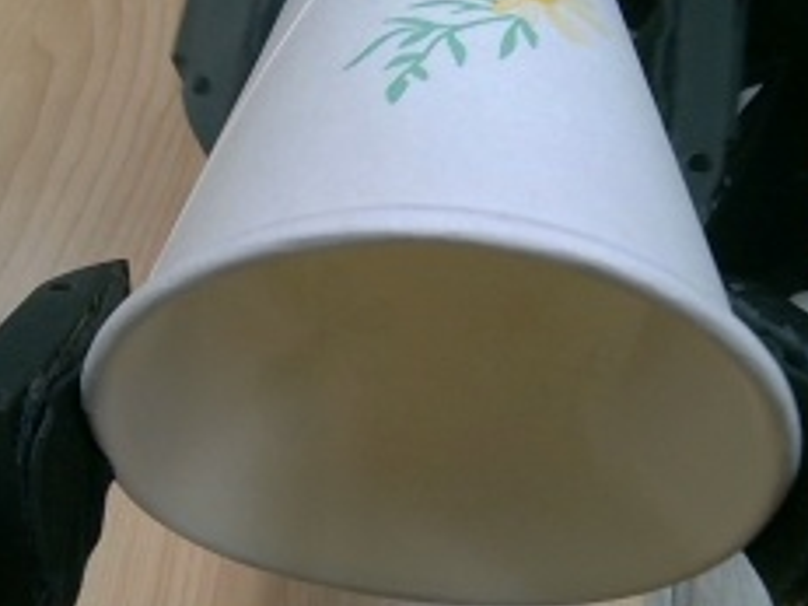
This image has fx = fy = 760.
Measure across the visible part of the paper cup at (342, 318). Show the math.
True size: about 6.4 cm
Opposite edges: (97, 426), (677, 172)
Size in the image = sqrt((677 - 97)^2 + (426 - 172)^2) = 633 px
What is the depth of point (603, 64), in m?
0.079
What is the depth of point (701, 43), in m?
0.113
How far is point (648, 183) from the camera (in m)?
0.068
